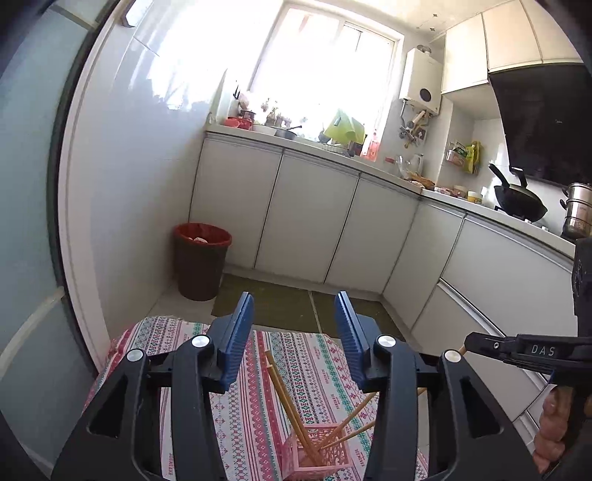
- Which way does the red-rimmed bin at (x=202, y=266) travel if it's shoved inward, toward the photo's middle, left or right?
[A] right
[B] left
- A
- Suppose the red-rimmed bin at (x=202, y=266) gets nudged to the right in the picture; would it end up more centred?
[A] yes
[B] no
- A
